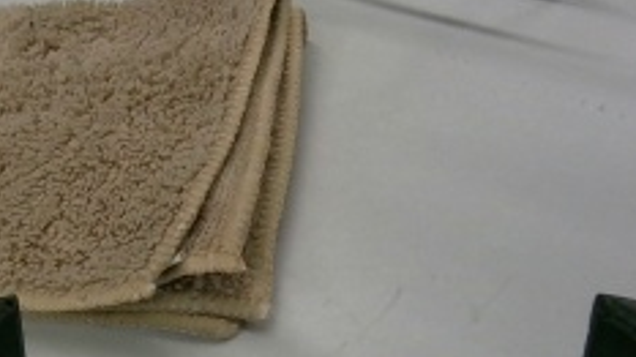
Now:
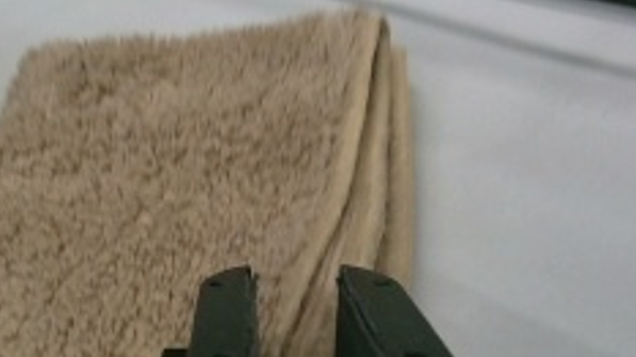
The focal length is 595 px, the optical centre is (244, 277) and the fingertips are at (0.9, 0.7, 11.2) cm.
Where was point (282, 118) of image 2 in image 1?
[193, 63]
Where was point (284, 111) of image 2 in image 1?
[195, 58]
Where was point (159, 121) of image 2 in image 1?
[93, 68]
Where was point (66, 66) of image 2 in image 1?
[18, 26]
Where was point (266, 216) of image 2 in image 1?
[174, 141]
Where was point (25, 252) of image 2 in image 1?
out of view
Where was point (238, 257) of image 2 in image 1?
[147, 171]
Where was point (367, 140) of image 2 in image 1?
[260, 79]
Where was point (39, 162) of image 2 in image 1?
out of view
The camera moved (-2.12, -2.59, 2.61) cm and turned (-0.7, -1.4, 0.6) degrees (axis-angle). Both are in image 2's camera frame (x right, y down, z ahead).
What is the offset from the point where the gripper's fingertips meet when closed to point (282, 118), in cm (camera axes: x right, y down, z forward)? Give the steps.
Same point in image 1: (193, 63)
Lens distortion: small
Corrected for the turn = (193, 63) rotated by (0.7, 1.4, -0.6) degrees = (205, 56)
Parallax in x = 205 - 282 = -77 px
Pixels from centre = 205 - 244 = -39 px
Depth = (focal length * move right - pixels from centre * move ahead) / parallax = (595 * (-2.12) - (-39) * 2.61) / (-77) = (-1261.4 - (-101.79)) / (-77) = -1159.61 / (-77) = 15.1 cm
Right of the camera = (x - centre x) * depth / focal length = (282 - 244) * 15.1 / 595 = 1.0 cm
Down from the camera = (y - centre y) * depth / focal length = (118 - 277) * 15.1 / 595 = -4.0 cm
Offset = (right, down, depth) - fingertips = (1.0, -4.0, 15.1) - (0.9, 0.7, 11.2) = (0.1, -4.7, 3.9) cm
Between the fingers? no
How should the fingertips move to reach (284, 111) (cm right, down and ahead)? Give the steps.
Same point in image 1: (195, 58)
Lens distortion: small
Corrected for the turn = (195, 58) rotated by (0.7, 1.4, -0.6) degrees = (207, 51)
Parallax in x = 207 - 284 = -77 px
Pixels from centre = 207 - 244 = -37 px
Depth = (focal length * move right - pixels from centre * move ahead) / parallax = (595 * (-2.12) - (-37) * 2.61) / (-77) = (-1261.4 - (-96.57)) / (-77) = -1164.83 / (-77) = 15.1 cm
Right of the camera = (x - centre x) * depth / focal length = (284 - 244) * 15.1 / 595 = 1.0 cm
Down from the camera = (y - centre y) * depth / focal length = (111 - 277) * 15.1 / 595 = -4.2 cm
Offset = (right, down, depth) - fingertips = (1.0, -4.2, 15.1) - (0.9, 0.7, 11.2) = (0.1, -4.9, 3.9) cm
Between the fingers? no
